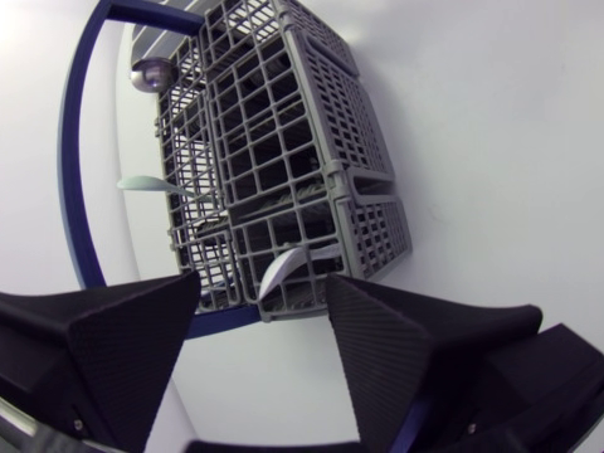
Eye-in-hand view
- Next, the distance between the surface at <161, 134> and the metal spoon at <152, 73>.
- around 5.3 cm
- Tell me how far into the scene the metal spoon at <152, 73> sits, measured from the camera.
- around 17.8 cm
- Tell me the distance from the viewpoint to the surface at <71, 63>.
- around 9.1 cm
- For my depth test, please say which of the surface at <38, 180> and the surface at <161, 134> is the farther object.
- the surface at <38, 180>
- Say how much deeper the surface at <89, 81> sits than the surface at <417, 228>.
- around 32.0 cm
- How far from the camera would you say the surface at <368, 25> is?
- around 21.7 cm
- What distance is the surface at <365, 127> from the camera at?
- around 19.5 cm
